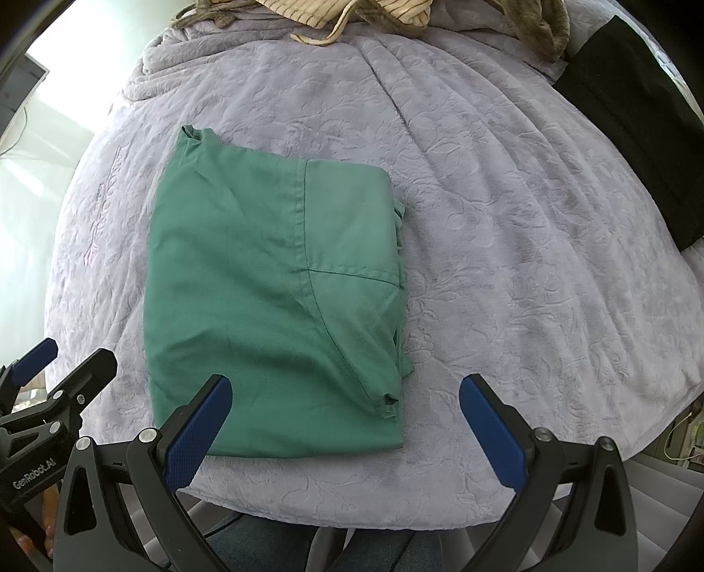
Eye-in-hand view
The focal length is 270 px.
How far is pixel (433, 158) from where the picture was taken? (in cm) Just the number.
26.2

Tell me how far into the scene the bedspread near (506, 219) sits, measured from the camera. (in cm) Just the number.
24.0

Estimate how far from the lens pixel (361, 137) is. (in cm) Just the number.
27.3

